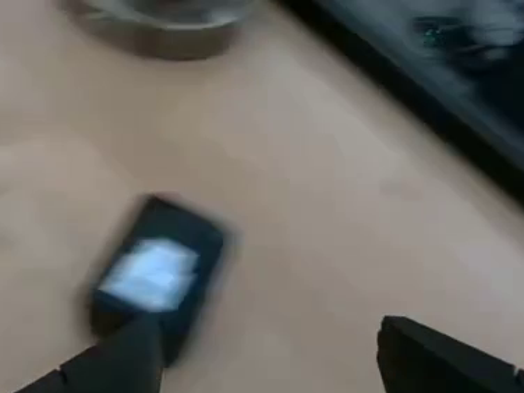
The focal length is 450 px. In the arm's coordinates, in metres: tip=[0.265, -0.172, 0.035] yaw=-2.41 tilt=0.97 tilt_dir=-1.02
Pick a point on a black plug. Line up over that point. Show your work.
Black plug: pixel (156, 279)
Spot straight below the gripper: (224, 384)
Gap right in the image ≈ -0.027 m
Gap up in the image ≈ 0.018 m
Image right, in the arm's axes = (cos(yaw), sin(yaw)) = (cos(-2.41), sin(-2.41)) = (-0.744, -0.668)
Image up, in the arm's axes = (-sin(yaw), cos(yaw)) = (0.668, -0.744)
Move = gap right × image right + gap up × image up = -0.027 × (-0.744, -0.668) + 0.018 × (0.668, -0.744) = (0.032, 0.005) m
Goal = tip + move = (0.265, -0.172) + (0.032, 0.005) = (0.297, -0.167) m
Distance to move = √(0.032² + 0.005²) = 0.032 m
Lined up to begin with (within 0.02 m)? 0.032 ≥ 0.02, so no
